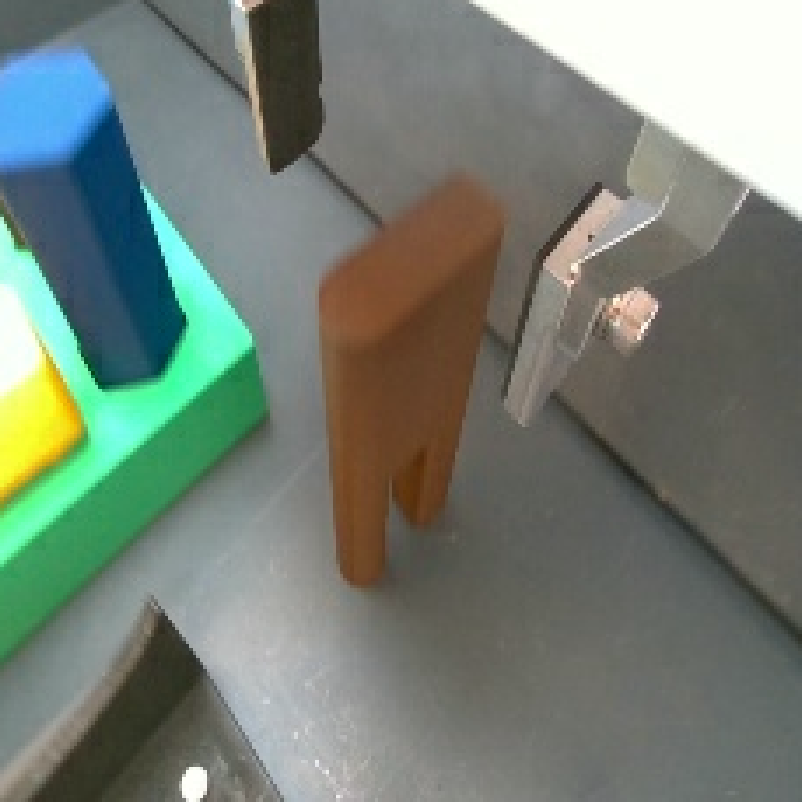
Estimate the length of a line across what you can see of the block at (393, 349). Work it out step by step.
Actual size ≈ 14.9 cm
Edges: (346, 577), (424, 200)
Size in pixels = sqrt((424 - 346)^2 + (577 - 200)^2) = 385 px
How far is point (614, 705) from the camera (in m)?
0.24
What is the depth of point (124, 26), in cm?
48.2
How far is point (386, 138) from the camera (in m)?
0.36
